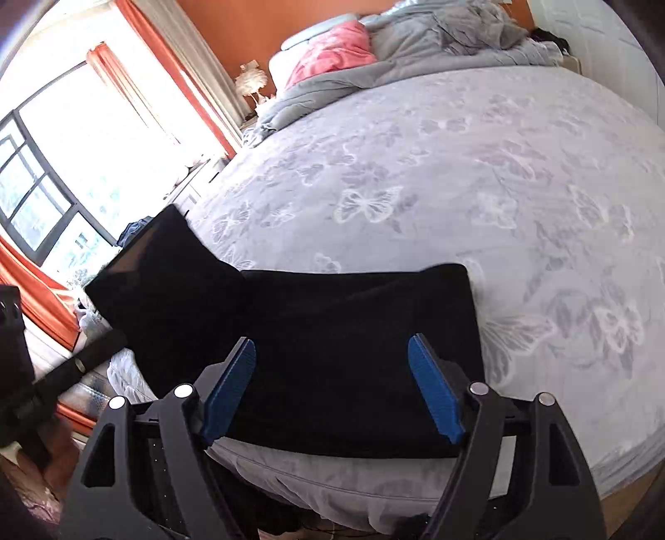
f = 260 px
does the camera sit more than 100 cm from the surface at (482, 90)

Nope.

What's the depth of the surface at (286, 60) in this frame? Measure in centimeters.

140.4 cm.

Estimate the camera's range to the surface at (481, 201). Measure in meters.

I'd estimate 0.290 m.

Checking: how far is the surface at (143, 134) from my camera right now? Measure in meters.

The surface at (143, 134) sits about 1.668 m away.

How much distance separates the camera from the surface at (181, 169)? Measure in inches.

Somewhere near 65.1 in.

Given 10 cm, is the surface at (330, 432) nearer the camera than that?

Nope.

